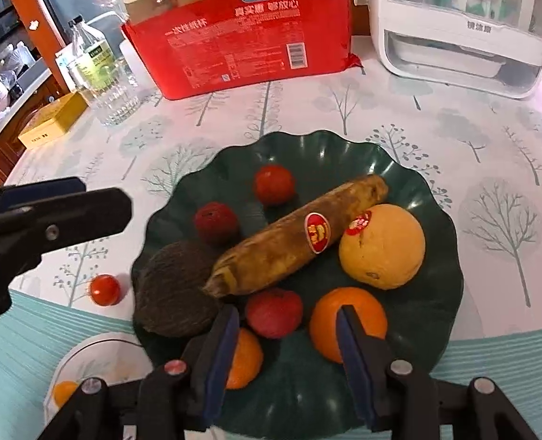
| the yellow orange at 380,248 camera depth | 15 centimetres |
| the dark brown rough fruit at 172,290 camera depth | 16 centimetres |
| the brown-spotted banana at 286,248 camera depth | 17 centimetres |
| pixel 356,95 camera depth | 32 centimetres |
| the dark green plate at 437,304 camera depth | 15 centimetres |
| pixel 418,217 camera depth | 19 centimetres |
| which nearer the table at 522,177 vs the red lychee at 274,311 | the red lychee |
